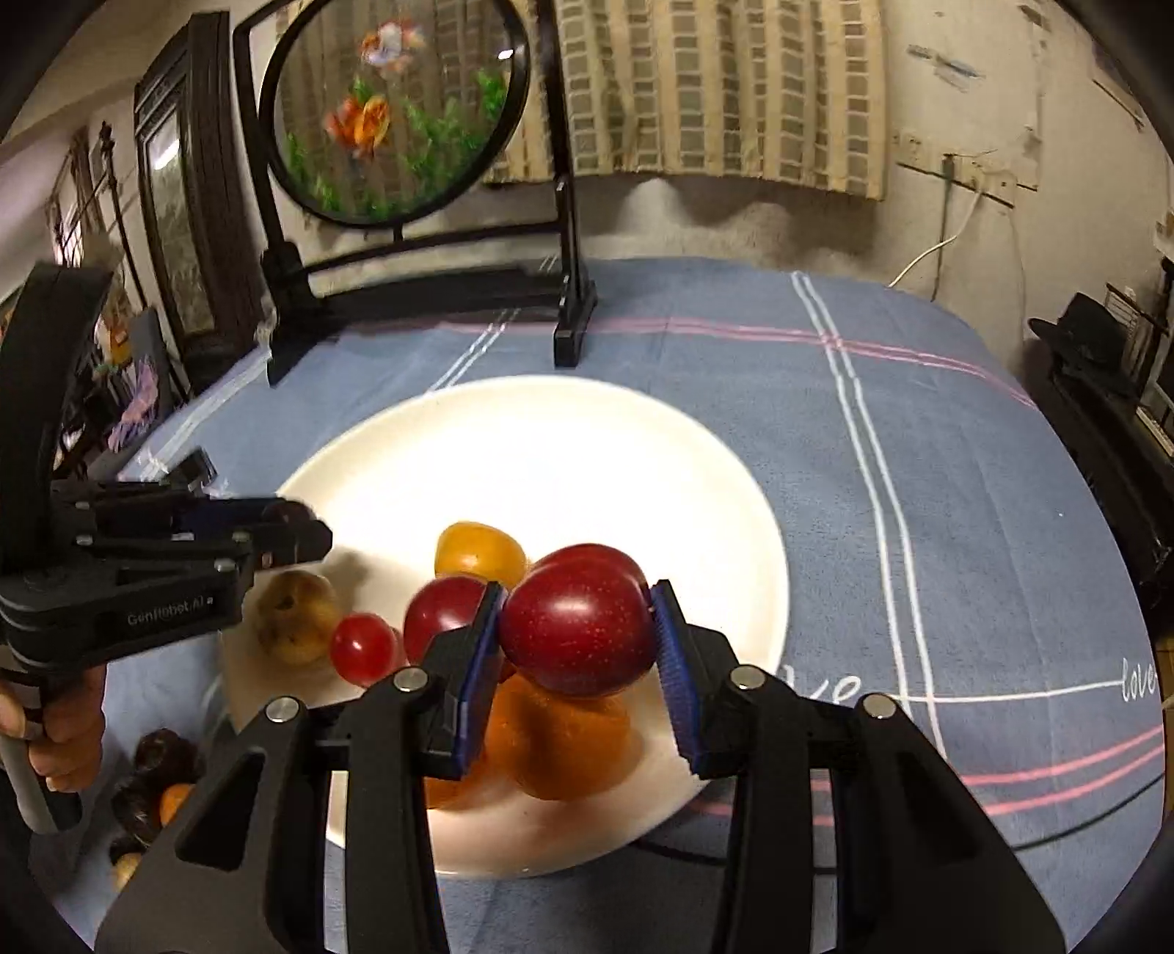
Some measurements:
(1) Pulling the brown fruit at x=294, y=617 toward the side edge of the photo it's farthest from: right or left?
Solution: right
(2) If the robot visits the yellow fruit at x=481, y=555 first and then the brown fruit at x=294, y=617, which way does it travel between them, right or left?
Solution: left
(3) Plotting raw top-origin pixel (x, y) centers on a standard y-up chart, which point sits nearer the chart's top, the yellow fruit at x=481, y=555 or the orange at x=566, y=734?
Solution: the orange
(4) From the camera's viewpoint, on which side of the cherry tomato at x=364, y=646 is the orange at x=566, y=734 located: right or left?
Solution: right
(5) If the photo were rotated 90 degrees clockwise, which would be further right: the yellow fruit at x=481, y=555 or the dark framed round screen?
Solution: the dark framed round screen
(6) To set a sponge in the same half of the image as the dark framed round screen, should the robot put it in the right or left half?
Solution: left
